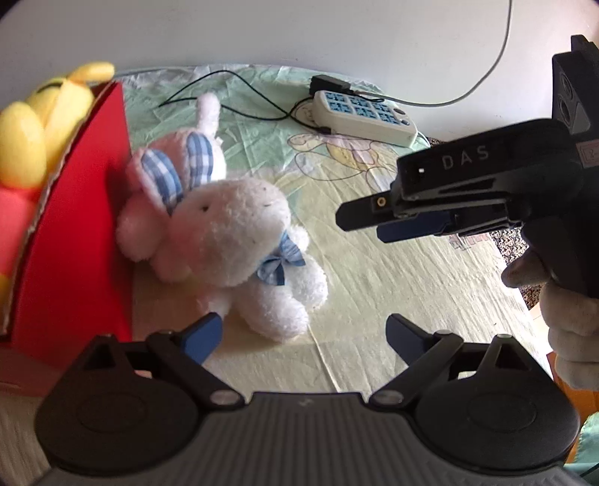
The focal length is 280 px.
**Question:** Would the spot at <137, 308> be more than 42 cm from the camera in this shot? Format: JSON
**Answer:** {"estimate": false}

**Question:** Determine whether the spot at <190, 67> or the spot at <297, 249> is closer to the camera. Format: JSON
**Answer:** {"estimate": "spot at <297, 249>"}

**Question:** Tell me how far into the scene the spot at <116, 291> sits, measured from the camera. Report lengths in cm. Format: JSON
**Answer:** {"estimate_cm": 15.2}

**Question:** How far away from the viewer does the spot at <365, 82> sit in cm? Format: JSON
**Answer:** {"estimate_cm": 57.0}

